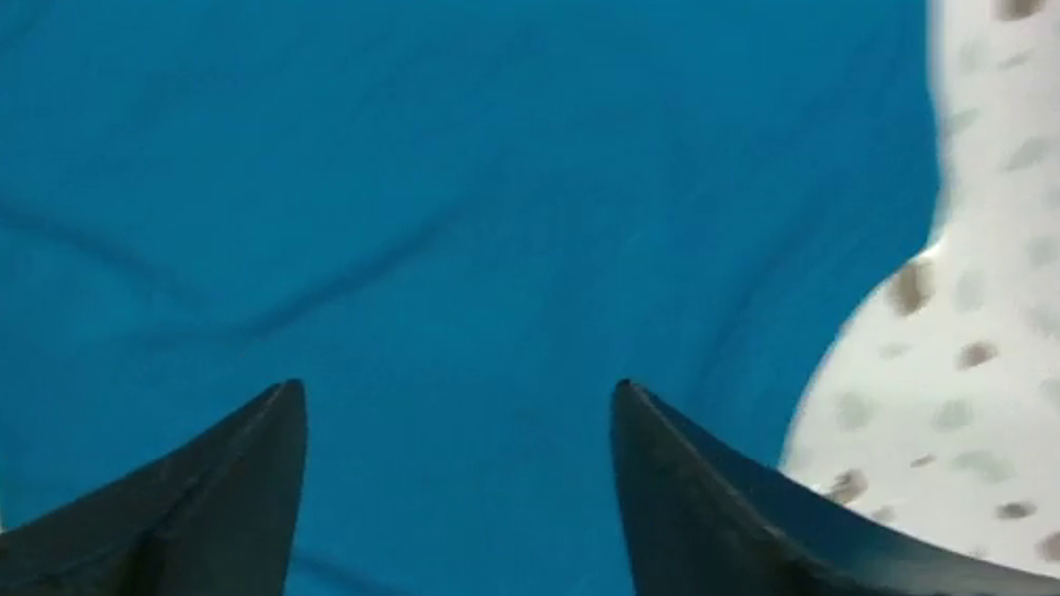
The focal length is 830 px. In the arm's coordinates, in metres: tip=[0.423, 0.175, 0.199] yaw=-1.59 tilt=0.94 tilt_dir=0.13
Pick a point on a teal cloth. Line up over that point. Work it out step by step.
Teal cloth: pixel (468, 106)
Spot straight below the gripper: (551, 372)
Gap right in the image: about -0.032 m
Gap up in the image: about 0.106 m
Image right, in the arm's axes = (cos(yaw), sin(yaw)) = (cos(-1.59), sin(-1.59)) = (-0.019, -1.000)
Image up, in the arm's axes = (-sin(yaw), cos(yaw)) = (1.000, -0.019)
Move = gap right * image right + gap up * image up = -0.032 * (-0.019, -1.000) + 0.106 * (1.000, -0.019) = (0.107, 0.030) m
New position = tip + move = (0.423, 0.175) + (0.107, 0.030) = (0.530, 0.205) m
Distance to move = sqrt(0.107^2 + 0.030^2) = 0.111 m
Lined up to begin with (within 0.02 m)? 0.111 >= 0.02, so no
